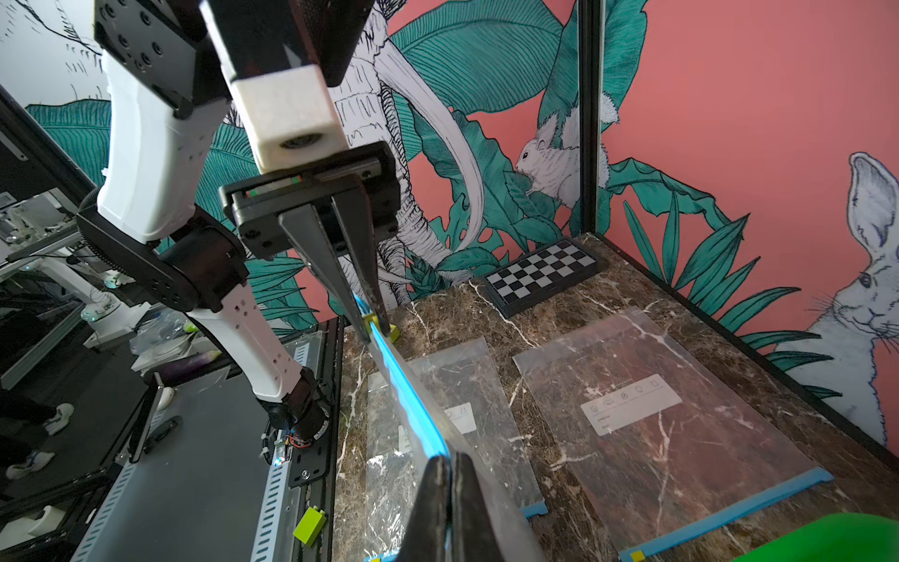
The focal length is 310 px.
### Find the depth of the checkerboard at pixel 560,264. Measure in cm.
72.7 cm

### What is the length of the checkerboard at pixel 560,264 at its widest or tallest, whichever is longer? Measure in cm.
24.7 cm

